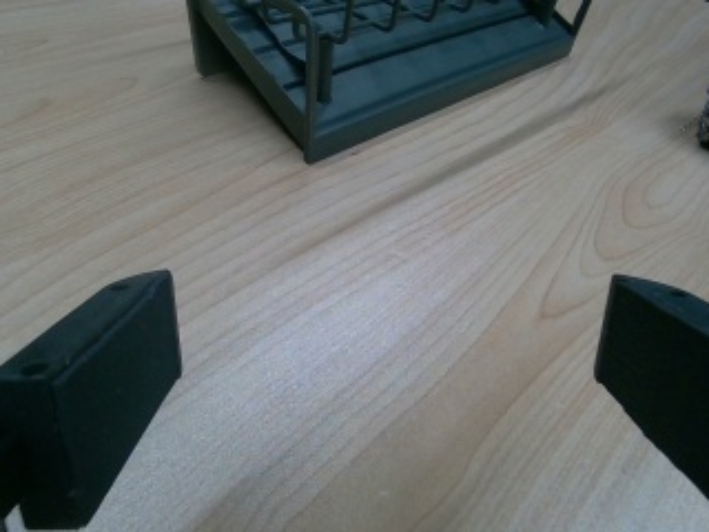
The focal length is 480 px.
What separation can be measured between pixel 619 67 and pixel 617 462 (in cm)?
28.9

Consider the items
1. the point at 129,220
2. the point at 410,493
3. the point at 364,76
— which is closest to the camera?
the point at 410,493

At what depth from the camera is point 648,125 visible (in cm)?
27.6

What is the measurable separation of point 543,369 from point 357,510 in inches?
2.92

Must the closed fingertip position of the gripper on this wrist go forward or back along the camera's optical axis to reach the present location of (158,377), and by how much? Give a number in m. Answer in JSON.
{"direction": "back", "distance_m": 0.028}

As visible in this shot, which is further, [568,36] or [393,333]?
[568,36]

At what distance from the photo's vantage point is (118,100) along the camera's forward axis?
0.746ft

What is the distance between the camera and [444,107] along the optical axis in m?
0.259

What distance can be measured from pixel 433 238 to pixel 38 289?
0.139m

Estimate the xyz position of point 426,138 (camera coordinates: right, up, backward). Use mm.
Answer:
(35, 63, -237)

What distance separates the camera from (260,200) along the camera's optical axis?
19.2 centimetres

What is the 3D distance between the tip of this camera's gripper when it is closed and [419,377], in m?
0.044

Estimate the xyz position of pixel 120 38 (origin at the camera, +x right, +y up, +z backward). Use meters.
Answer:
(-0.135, 0.131, -0.272)

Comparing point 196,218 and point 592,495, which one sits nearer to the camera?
point 592,495

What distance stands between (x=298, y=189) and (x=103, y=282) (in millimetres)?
82

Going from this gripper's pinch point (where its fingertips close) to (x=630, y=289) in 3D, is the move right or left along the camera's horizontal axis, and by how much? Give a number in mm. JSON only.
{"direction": "right", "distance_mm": 43}

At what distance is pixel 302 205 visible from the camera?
0.633 feet

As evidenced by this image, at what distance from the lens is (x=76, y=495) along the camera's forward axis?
0.061 metres

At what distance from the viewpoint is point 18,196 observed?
0.583 ft

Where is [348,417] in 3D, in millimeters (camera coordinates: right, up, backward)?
(-2, -43, -135)

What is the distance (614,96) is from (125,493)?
0.323m

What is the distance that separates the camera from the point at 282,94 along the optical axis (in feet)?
0.679

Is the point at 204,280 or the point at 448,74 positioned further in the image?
the point at 448,74

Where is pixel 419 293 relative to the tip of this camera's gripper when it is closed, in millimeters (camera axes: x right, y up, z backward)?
(16, -2, -55)

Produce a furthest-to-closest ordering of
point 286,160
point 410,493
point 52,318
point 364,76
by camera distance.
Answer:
point 364,76 > point 286,160 > point 52,318 > point 410,493

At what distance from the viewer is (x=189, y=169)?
199 mm

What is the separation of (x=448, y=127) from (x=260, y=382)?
0.168 m
